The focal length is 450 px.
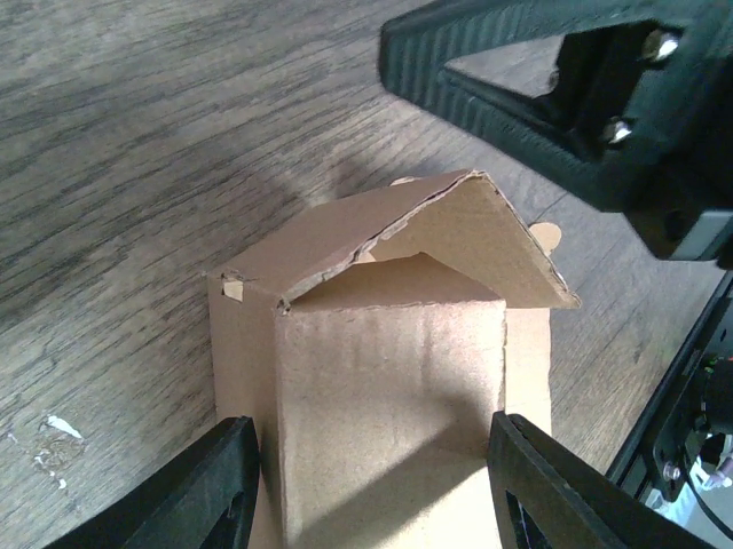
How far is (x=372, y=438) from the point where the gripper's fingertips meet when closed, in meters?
0.01

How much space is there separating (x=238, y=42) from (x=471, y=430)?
0.513ft

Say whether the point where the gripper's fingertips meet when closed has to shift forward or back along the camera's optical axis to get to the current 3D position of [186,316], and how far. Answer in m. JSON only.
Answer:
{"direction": "forward", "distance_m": 0.063}

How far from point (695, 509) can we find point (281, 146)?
482mm

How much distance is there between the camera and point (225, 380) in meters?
0.14

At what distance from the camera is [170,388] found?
0.510 ft

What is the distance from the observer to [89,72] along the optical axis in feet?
0.46

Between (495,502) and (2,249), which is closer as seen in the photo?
(495,502)

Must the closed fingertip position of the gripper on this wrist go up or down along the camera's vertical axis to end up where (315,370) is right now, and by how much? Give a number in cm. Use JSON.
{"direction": "up", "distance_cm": 1.8}

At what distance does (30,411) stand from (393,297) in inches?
4.79

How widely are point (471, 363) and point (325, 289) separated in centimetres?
3.3

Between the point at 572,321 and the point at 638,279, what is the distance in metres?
0.09

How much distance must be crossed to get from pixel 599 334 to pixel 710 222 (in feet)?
0.73

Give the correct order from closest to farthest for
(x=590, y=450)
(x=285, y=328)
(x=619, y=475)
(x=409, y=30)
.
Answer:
(x=285, y=328) < (x=409, y=30) < (x=590, y=450) < (x=619, y=475)

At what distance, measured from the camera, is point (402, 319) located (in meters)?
0.08

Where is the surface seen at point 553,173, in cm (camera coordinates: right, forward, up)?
(5.1, 12.5, 3.0)

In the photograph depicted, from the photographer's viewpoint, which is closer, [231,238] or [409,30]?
[409,30]

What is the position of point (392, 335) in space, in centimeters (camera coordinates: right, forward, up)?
(0.4, 8.4, -1.1)

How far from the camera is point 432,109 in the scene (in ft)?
0.39

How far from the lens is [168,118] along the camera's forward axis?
153mm

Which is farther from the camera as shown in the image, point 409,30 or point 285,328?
point 409,30

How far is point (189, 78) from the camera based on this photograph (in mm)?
156

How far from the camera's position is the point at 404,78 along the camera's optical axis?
11.5 centimetres

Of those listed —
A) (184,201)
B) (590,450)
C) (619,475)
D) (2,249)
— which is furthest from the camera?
(619,475)

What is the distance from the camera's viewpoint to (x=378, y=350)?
8.3 centimetres

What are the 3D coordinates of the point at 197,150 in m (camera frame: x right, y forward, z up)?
(-0.062, 0.159, 0.046)

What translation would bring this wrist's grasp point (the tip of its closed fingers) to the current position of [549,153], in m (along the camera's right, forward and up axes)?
(0.048, 0.027, 0.069)
